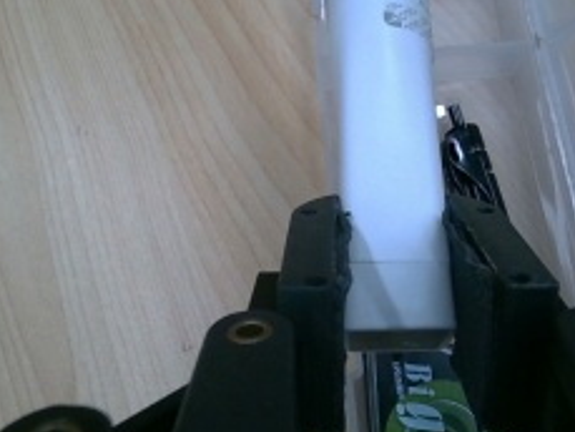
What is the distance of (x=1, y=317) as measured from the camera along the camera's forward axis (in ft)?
0.572

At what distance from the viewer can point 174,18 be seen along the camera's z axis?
20.1 centimetres

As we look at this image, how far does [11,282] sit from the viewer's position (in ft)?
0.582

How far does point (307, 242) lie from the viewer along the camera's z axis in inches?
3.44

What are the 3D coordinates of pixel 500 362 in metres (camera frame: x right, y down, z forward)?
(0.030, 0.021, 0.074)

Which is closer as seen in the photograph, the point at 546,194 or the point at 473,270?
the point at 473,270

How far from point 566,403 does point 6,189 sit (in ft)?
0.581

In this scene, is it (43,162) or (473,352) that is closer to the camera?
(473,352)

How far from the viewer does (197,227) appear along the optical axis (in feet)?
0.582

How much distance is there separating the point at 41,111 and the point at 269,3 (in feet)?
0.289

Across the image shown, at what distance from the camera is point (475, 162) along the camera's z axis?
0.170 m

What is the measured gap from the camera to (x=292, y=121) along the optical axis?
0.186 m

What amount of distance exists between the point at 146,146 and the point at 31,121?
41 mm

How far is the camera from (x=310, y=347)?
0.077m

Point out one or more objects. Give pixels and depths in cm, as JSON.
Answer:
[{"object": "white tube", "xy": [385, 126], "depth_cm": 10.6}, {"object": "green label", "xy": [435, 428], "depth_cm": 13.8}]

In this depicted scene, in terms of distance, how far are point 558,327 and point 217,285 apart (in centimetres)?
11.8

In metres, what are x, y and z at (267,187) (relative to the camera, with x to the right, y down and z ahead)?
(-0.006, -0.009, 0.179)

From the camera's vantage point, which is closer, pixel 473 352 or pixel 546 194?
pixel 473 352
